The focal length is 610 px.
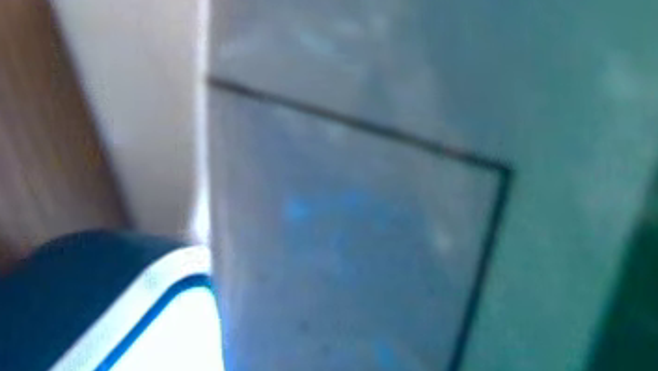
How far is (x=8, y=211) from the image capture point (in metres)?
0.239

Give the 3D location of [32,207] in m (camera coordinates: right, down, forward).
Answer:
(-0.119, 0.009, 0.248)

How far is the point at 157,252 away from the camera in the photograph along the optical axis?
0.197 metres

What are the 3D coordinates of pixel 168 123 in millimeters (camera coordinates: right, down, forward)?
(-71, -28, 270)

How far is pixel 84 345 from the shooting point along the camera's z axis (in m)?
0.176

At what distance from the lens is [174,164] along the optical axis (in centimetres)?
27.8

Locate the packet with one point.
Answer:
(379, 148)

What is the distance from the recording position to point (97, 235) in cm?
21.8

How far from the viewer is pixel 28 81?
243 mm

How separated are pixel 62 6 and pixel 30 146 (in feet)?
0.194

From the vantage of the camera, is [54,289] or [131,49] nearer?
[54,289]

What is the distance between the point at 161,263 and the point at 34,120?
3.92 inches

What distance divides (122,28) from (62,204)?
78 millimetres

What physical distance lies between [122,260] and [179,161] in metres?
0.085

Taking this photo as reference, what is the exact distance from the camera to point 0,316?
0.208m

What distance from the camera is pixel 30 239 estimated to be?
24.8cm
